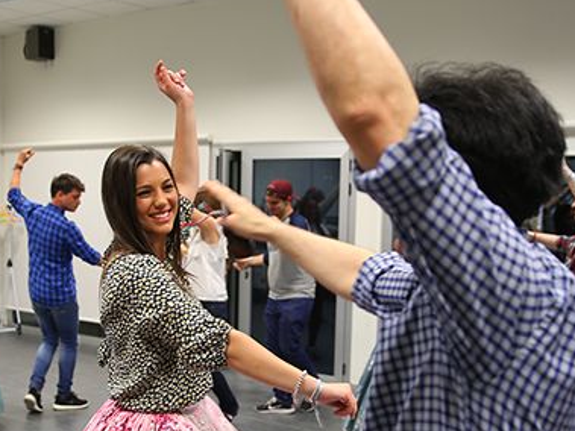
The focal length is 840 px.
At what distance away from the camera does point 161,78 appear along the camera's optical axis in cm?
246

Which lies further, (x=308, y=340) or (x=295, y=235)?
(x=308, y=340)

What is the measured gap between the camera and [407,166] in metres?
0.75

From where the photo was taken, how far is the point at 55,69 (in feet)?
31.4

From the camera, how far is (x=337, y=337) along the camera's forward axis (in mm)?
7282

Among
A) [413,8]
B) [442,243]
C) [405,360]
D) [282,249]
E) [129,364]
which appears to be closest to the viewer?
[442,243]

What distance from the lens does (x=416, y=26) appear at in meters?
7.03

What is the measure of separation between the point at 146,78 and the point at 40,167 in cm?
184

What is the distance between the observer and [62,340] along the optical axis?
573cm

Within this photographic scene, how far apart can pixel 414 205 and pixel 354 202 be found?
6.50 metres

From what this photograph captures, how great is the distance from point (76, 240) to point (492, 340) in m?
5.07

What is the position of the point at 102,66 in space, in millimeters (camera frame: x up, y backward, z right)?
(1642, -9141, -2032)

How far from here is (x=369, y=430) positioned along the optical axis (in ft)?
3.36

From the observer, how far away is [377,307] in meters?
1.12

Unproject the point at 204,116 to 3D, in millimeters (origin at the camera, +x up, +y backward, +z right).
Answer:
(985, -8359, -833)

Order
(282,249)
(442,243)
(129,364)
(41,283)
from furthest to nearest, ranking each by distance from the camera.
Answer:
(41,283)
(129,364)
(282,249)
(442,243)

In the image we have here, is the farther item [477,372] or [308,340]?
[308,340]

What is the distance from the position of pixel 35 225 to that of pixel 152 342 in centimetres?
384

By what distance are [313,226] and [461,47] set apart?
1.81 m

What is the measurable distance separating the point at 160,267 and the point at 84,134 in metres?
7.54

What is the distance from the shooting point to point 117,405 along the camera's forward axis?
216 cm

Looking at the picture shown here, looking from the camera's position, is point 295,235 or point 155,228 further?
point 155,228

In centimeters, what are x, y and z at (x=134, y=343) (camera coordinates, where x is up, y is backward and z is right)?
(-32, -208, -38)
